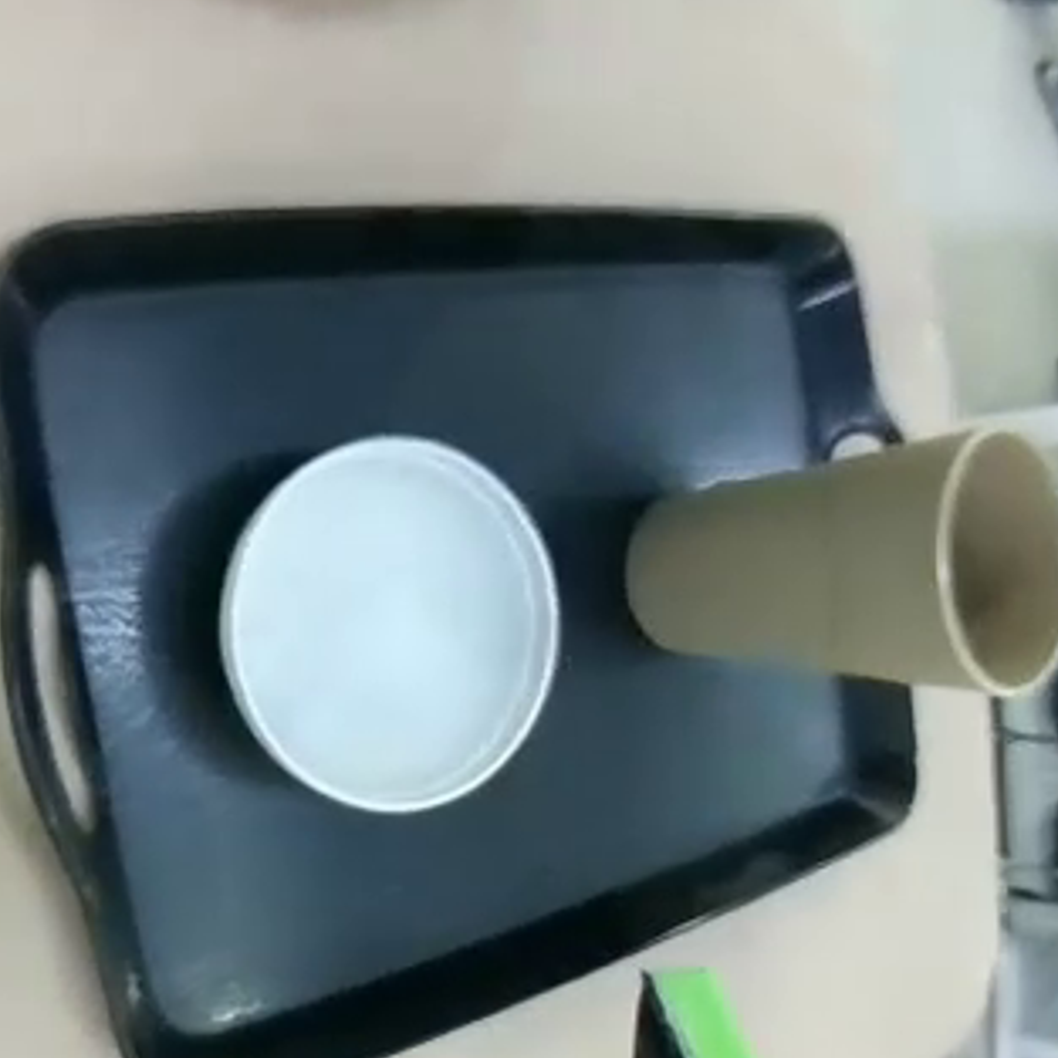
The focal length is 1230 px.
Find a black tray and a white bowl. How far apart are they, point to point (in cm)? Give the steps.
Black tray: pixel (289, 938), depth ~ 41.8 cm
White bowl: pixel (393, 616), depth ~ 41.6 cm
Difference across the image ~ 11.7 cm
Depth difference = 41.8 - 41.6 = 0.2 cm
Straight-line distance = sqrt(difference across the image**2 + depth difference**2) = sqrt(11.7**2 + 0.2**2) = 11.7 cm
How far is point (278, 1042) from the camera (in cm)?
40.7
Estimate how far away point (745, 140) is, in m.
0.529
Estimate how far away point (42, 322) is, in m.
0.368
